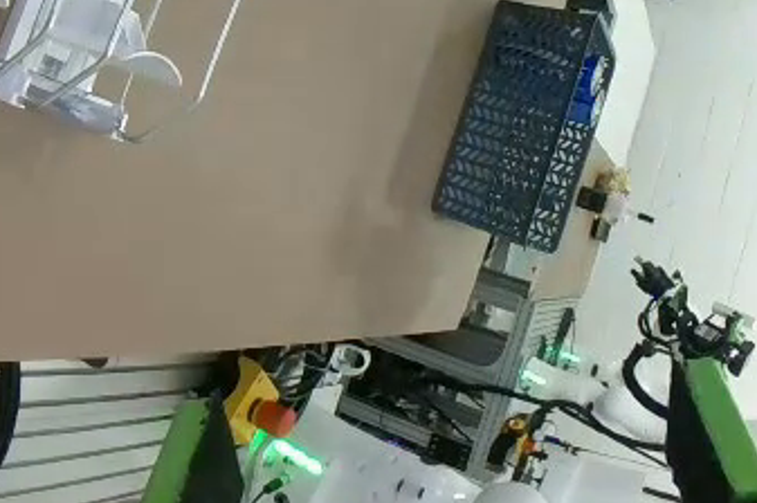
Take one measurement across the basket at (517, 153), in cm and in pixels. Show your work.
Real size ≈ 26.6 cm
Edge pixels: (492, 232), (565, 13)
Size in the image = √((565 − 492)² + (232 − 13)²) = 231 px
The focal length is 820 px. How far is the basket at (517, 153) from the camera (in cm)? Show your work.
Depth = focal length × real size ÷ size in the image = 820 × 26.6 ÷ 231 = 94.4 cm
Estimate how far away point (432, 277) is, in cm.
103.7
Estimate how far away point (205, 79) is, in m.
0.51
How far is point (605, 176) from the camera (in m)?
2.92
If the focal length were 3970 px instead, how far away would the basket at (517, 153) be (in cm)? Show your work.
Depth = focal length × real size ÷ size in the image = 3970 × 26.6 ÷ 231 = 457.2 cm
